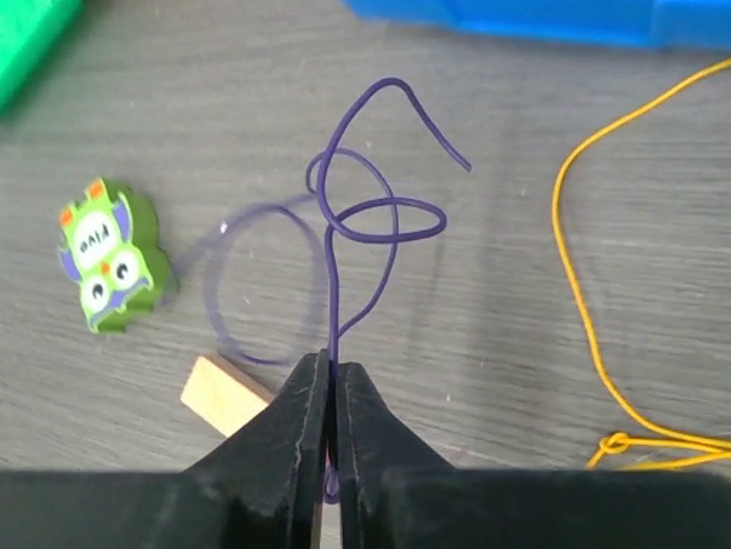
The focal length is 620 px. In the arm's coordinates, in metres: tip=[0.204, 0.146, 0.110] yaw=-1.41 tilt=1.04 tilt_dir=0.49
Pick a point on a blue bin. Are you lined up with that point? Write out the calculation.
Blue bin: pixel (707, 2)
Where the gripper would land if it went straight down: (463, 363)
Error right in the picture ≈ 0.085 m
Error up in the picture ≈ 0.098 m
Picture right, in the arm's axes = (cos(yaw), sin(yaw)) = (cos(-1.41), sin(-1.41)) = (0.160, -0.987)
Picture up, in the arm's axes = (-sin(yaw), cos(yaw)) = (0.987, 0.160)
Move = error right × picture right + error up × picture up = 0.085 × (0.160, -0.987) + 0.098 × (0.987, 0.160) = (0.110, -0.068) m
New position = tip + move = (0.204, 0.146) + (0.110, -0.068) = (0.314, 0.078) m
Length of the move = √(0.110² + (-0.068)²) = 0.129 m
Lined up (within 0.02 m)? 0.129 ≥ 0.02, so no
